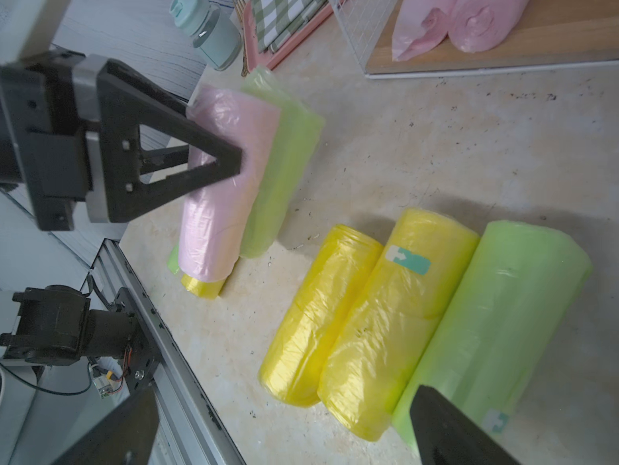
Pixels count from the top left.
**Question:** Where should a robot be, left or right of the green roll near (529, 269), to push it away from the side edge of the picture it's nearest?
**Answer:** right

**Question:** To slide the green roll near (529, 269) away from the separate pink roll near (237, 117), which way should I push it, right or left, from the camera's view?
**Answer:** right

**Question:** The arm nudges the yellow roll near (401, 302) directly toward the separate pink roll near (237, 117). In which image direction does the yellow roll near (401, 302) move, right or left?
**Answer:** left

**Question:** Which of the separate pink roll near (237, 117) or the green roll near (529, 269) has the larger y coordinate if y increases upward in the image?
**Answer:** the separate pink roll

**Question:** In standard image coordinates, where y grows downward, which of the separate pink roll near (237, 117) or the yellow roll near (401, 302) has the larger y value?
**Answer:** the yellow roll

